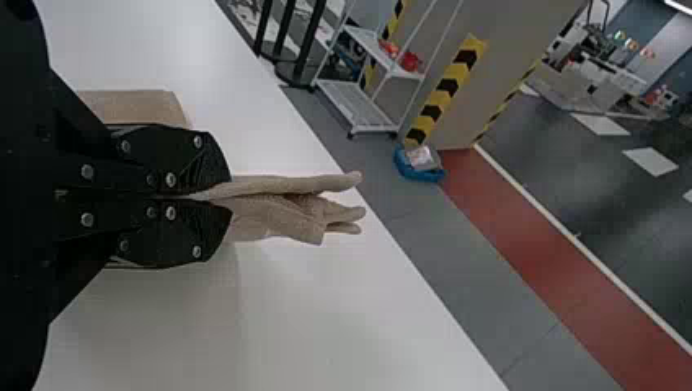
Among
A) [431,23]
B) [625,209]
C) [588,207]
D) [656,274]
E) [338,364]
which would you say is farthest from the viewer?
[625,209]

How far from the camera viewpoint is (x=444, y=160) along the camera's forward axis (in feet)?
8.514

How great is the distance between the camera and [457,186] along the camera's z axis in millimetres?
2380

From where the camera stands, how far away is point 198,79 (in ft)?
1.757

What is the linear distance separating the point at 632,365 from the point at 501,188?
130.0 centimetres

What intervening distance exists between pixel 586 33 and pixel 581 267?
322.41 inches

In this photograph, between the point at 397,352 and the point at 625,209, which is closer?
the point at 397,352

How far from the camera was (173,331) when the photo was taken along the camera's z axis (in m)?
0.274

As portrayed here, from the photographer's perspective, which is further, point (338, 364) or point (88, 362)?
point (338, 364)

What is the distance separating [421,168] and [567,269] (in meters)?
1.107

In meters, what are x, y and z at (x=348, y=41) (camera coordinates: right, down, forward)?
(-0.022, -1.220, 2.823)

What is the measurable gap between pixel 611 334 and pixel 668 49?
1246.8 centimetres

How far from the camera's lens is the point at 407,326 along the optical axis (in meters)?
0.366

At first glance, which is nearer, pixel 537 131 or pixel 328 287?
pixel 328 287

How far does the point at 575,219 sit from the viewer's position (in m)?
2.818

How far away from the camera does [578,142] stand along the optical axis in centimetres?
463.4

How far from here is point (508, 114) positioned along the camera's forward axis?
4.190 meters

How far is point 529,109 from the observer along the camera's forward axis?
4774 mm

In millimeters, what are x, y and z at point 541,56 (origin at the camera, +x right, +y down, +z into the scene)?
(1315, -957, 2436)

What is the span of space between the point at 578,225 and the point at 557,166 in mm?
1027

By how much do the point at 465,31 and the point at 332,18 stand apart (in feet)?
6.699

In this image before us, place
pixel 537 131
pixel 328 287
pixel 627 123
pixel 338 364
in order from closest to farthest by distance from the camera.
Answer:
1. pixel 338 364
2. pixel 328 287
3. pixel 537 131
4. pixel 627 123

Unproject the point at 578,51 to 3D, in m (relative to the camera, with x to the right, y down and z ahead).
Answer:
(4.957, -3.118, 7.654)
